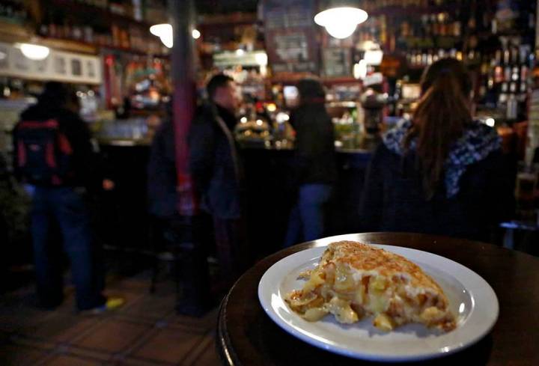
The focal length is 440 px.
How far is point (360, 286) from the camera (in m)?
0.83
